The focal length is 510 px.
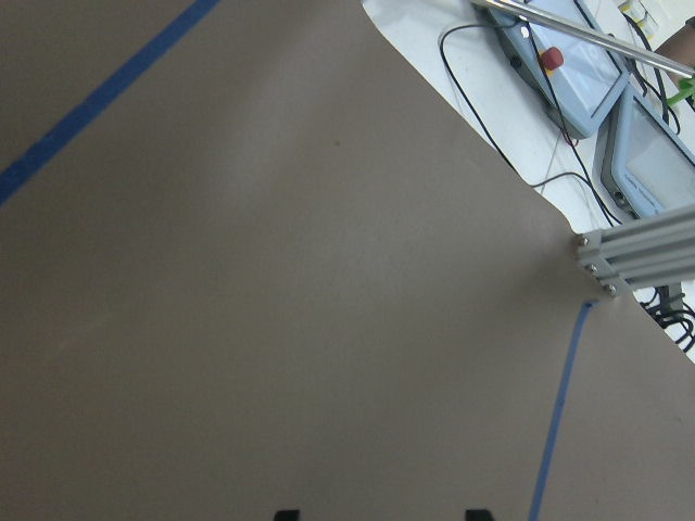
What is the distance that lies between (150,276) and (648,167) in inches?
31.13

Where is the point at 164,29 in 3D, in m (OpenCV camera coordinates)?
(-0.108, -0.137, 0.296)

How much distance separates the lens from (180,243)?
0.889 ft

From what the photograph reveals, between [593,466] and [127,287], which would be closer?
[127,287]

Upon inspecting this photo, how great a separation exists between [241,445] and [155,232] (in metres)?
0.120

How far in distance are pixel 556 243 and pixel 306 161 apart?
0.262 metres

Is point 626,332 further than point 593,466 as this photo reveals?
Yes

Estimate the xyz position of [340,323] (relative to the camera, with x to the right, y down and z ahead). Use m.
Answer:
(-0.005, 0.038, 0.314)

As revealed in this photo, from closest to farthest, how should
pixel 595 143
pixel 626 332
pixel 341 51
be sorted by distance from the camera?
pixel 341 51, pixel 626 332, pixel 595 143

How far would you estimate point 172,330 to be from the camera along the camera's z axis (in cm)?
25.8

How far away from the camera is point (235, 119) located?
0.308 m

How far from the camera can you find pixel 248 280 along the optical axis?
288mm

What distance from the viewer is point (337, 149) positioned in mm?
347

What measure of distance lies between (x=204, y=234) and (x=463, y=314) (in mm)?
199

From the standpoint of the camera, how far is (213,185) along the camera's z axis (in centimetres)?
28.9

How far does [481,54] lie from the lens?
0.655 meters

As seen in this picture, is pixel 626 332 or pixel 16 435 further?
pixel 626 332

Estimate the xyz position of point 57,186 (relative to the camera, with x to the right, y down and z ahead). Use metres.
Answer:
(-0.141, -0.037, 0.244)

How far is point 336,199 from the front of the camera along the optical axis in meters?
0.337

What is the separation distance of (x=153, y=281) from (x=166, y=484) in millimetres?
99

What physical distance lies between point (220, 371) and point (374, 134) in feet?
0.665

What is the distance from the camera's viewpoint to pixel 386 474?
11.99 inches

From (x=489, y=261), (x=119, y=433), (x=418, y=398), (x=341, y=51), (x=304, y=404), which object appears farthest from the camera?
(x=489, y=261)
